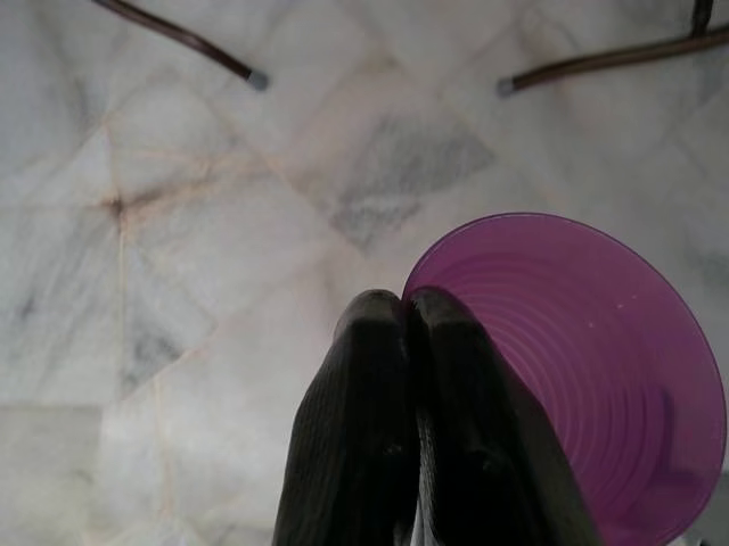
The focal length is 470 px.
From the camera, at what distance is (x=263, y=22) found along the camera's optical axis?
2.508 feet

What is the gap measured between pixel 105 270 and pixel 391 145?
0.49 m

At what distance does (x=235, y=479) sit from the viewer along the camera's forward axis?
67.1cm

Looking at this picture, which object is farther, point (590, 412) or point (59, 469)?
point (59, 469)

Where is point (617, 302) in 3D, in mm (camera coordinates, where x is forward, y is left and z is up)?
(131, -71, -8)

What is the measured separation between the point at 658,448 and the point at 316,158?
659 millimetres

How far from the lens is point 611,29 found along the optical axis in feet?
2.57

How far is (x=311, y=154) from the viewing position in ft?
2.36

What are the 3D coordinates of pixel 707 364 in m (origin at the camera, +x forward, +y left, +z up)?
(0.115, -0.085, -0.023)

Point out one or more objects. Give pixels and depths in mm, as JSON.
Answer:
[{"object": "purple cup", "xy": [594, 364], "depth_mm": 134}]

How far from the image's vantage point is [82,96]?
2.605ft

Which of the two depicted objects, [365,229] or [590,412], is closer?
[590,412]

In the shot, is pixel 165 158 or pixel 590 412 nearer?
pixel 590 412

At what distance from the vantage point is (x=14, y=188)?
783 millimetres

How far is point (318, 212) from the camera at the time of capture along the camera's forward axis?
2.317 feet

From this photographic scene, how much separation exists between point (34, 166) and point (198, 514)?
0.64 m

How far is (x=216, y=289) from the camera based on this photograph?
2.319 feet

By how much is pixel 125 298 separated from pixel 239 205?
0.23m
